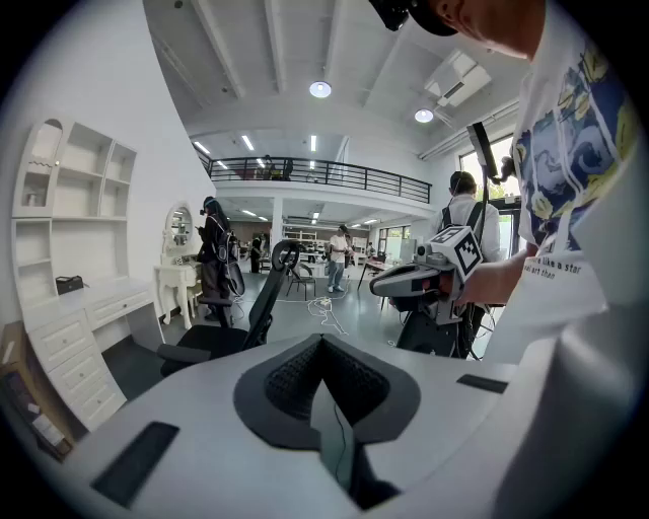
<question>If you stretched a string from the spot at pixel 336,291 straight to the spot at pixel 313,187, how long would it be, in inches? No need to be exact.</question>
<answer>Roughly 118 in.</answer>
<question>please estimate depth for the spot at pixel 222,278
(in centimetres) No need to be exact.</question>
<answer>Close to 174 cm.</answer>
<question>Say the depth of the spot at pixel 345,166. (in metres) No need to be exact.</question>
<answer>It's 4.49 m away.</answer>
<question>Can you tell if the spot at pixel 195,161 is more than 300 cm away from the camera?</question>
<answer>Nope</answer>
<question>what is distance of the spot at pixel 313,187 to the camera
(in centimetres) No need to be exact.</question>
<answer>Estimated at 420 cm.</answer>
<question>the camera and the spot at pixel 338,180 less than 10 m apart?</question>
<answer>Yep</answer>
